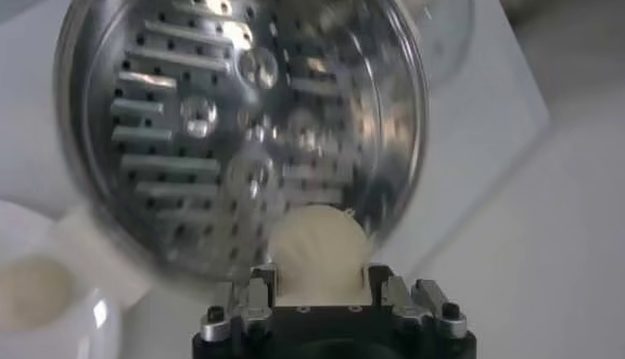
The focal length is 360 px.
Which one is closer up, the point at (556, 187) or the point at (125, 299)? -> point at (125, 299)
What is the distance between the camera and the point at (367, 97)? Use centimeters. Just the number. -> 34.9
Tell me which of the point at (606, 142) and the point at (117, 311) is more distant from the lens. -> point at (606, 142)
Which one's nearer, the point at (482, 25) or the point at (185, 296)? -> point at (185, 296)
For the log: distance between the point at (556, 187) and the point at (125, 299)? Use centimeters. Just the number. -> 69.2
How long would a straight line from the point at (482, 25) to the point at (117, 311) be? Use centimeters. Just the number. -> 72.0
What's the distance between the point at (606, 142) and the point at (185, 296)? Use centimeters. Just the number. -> 75.1
